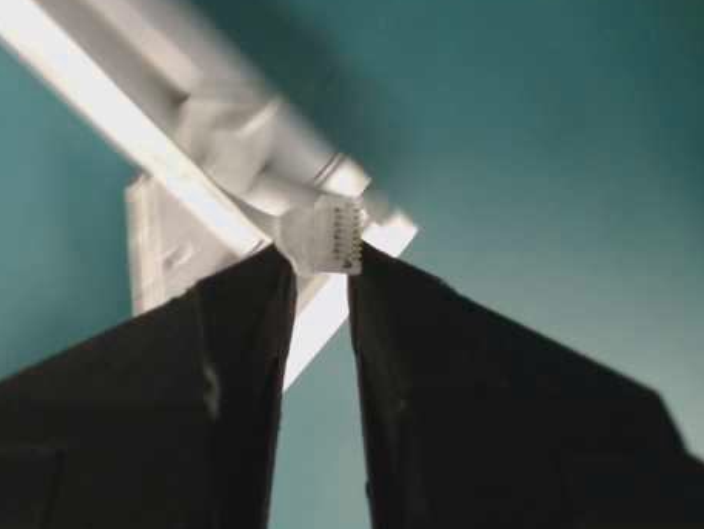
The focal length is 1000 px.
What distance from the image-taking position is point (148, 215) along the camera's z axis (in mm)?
233

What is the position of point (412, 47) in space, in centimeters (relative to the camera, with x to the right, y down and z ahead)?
(1.7, -6.0, 27.6)

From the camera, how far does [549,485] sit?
0.249 ft

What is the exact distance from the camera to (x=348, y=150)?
27.5 centimetres

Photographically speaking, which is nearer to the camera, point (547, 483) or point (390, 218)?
point (547, 483)

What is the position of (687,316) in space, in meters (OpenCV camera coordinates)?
(0.110, 0.017, 0.332)

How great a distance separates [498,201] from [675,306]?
3.05 inches

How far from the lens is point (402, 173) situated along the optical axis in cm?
28.2

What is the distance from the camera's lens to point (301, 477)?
28.8 cm

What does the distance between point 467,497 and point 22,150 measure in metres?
0.195

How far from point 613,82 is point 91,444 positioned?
256 mm

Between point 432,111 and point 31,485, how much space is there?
0.223 meters

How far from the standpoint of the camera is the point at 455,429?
82 millimetres

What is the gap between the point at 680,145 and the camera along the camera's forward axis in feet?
1.038

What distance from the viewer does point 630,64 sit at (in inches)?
11.95

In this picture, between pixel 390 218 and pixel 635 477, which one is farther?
pixel 390 218

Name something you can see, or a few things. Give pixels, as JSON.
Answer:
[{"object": "small pale plug", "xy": [335, 236]}]
